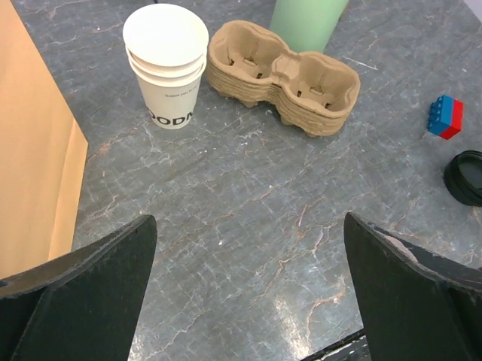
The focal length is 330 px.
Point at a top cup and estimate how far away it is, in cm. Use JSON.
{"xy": [164, 29], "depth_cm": 36.0}
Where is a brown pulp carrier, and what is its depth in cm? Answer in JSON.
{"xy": [291, 71], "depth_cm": 44.3}
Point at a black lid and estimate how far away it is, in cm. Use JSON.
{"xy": [479, 180], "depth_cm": 50.3}
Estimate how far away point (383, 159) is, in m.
0.515
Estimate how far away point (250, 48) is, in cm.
48.1
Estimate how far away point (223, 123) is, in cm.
48.5
